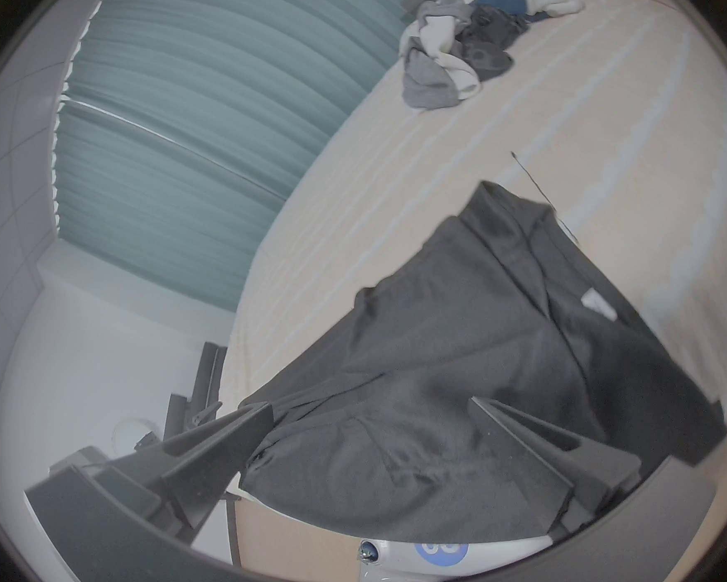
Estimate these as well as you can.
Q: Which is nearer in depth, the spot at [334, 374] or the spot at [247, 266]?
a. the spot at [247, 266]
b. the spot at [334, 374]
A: b
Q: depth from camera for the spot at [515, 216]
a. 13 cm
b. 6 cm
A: a
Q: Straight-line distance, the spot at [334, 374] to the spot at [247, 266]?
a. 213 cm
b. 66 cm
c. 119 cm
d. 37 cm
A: a
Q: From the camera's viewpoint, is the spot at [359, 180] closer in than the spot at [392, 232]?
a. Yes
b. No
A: b
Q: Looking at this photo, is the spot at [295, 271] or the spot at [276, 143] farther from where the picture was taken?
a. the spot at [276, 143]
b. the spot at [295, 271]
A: a
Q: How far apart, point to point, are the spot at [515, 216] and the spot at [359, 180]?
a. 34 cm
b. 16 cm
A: a
